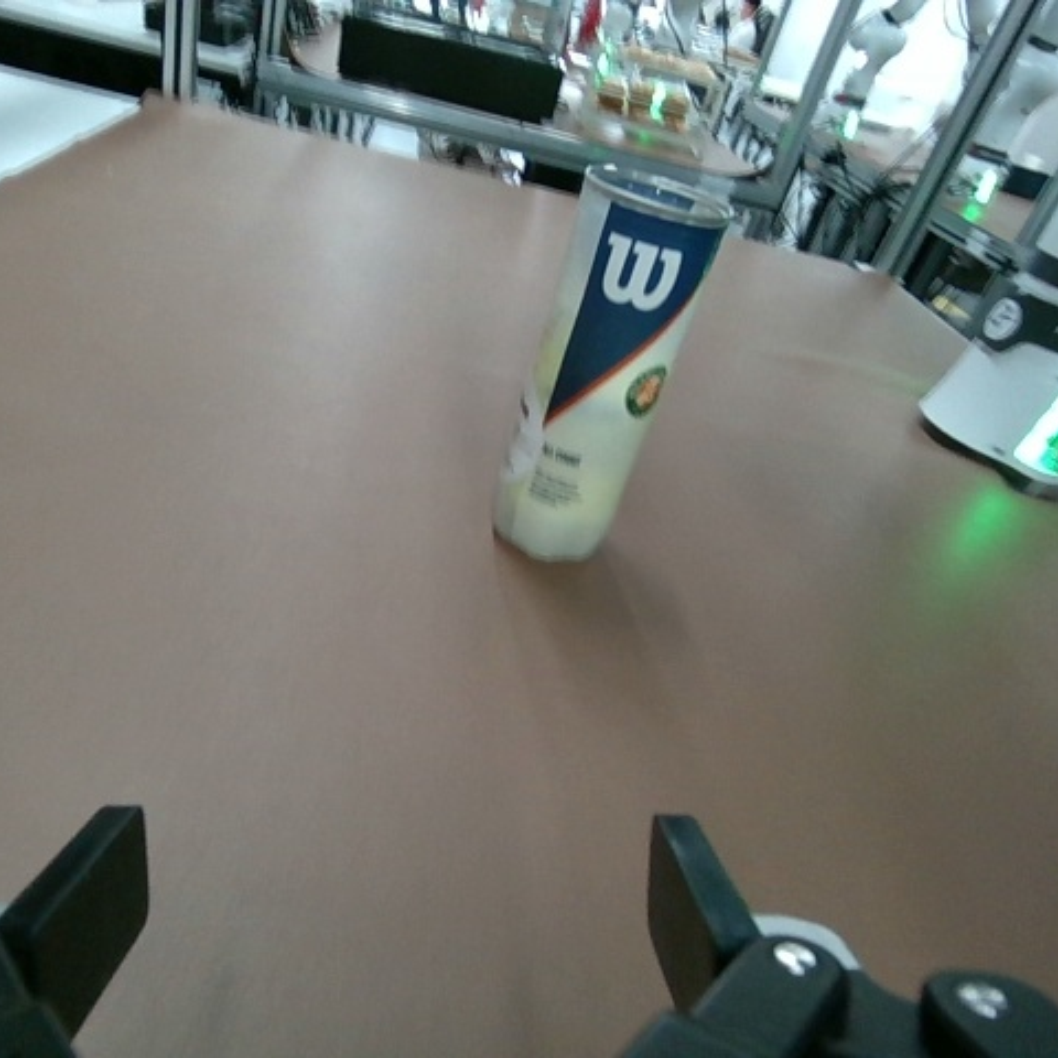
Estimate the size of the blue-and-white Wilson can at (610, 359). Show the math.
True size ≈ 21.5 cm
Edge pixels: (554, 557), (663, 178)
Size in pixels = sqrt((663 - 554)^2 + (557 - 178)^2) = 394 px
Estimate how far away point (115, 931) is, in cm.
13.7
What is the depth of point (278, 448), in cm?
55.2
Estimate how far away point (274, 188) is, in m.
1.034
